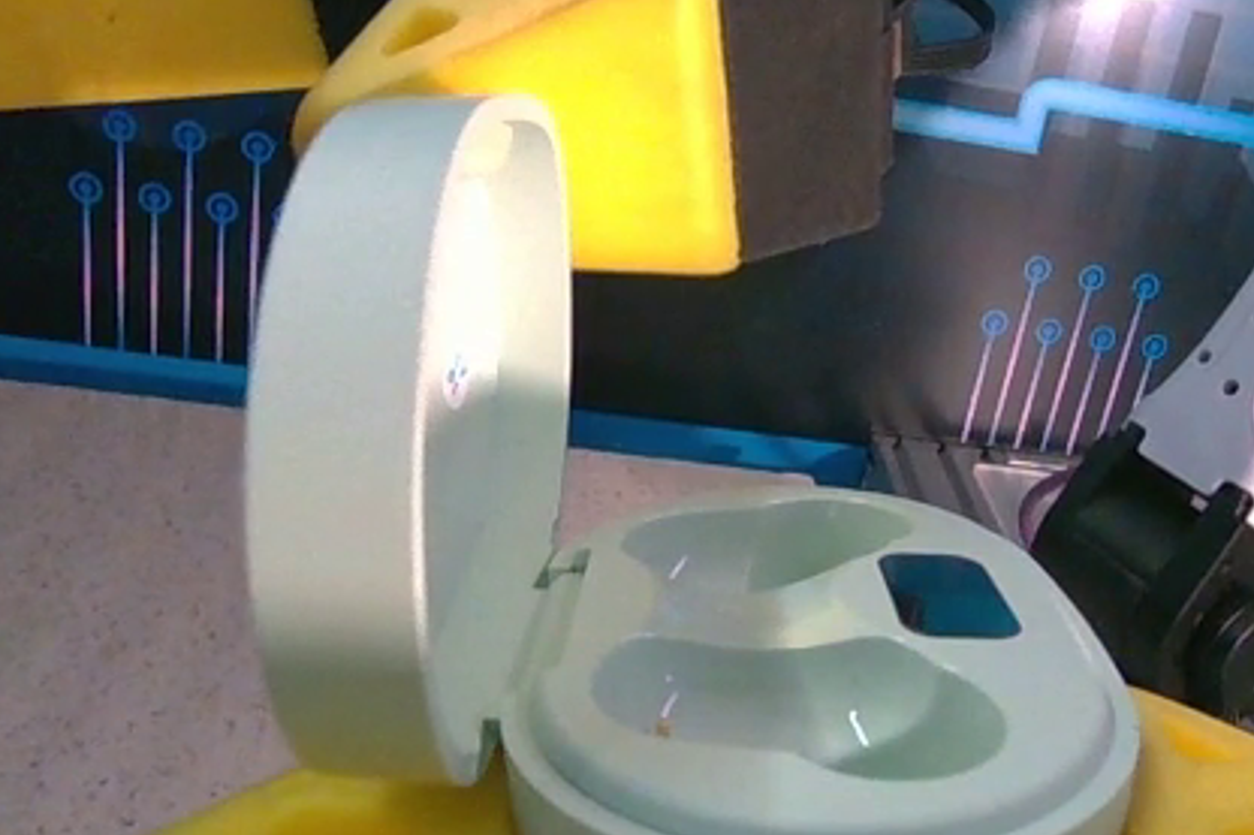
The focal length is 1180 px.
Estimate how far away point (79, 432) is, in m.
0.587
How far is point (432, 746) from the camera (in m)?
0.059
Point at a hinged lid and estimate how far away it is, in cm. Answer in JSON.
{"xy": [411, 441], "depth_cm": 5.3}
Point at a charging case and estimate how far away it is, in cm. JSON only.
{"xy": [818, 773], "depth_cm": 6.0}
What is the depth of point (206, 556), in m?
0.515
